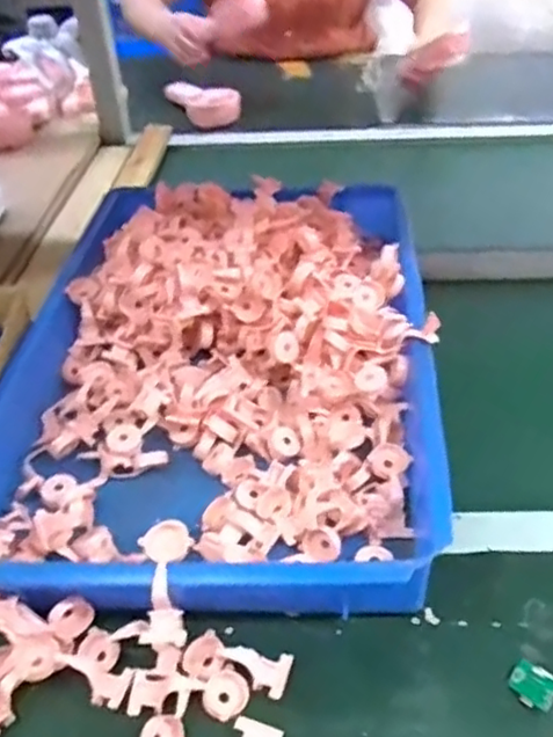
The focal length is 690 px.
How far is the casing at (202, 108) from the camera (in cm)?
119.6
